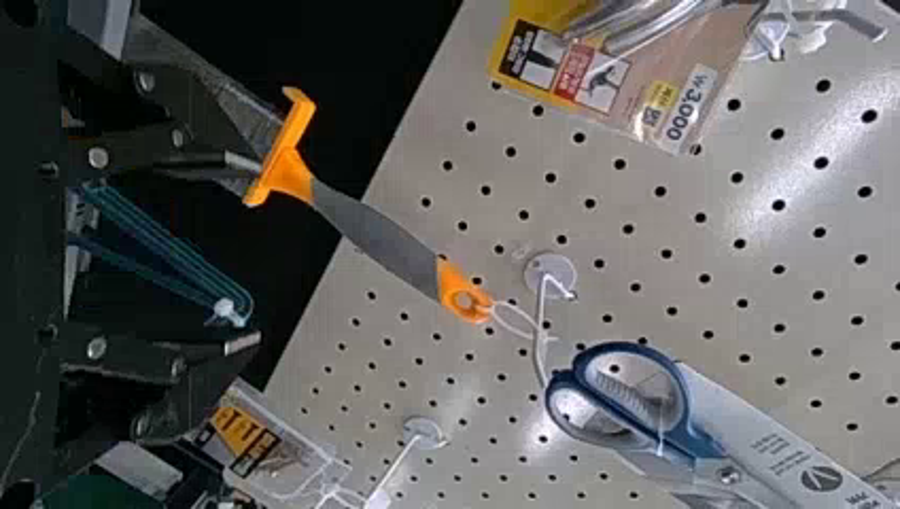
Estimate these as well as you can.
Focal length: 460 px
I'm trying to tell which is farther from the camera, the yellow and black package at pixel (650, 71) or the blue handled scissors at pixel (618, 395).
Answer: the blue handled scissors
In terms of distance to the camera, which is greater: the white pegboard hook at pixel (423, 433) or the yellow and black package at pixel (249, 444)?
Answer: the white pegboard hook
